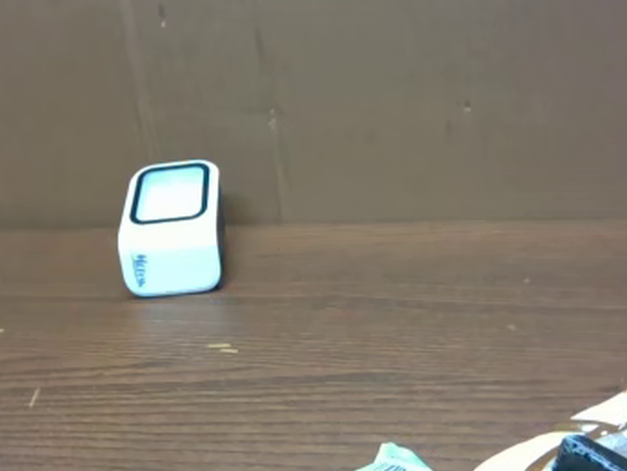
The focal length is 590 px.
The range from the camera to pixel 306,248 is 0.599 metres.
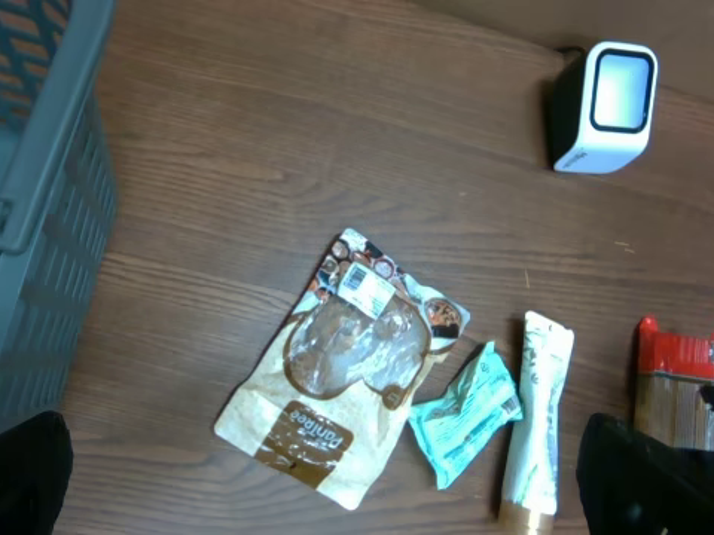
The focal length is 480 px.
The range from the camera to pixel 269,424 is 0.432 metres.
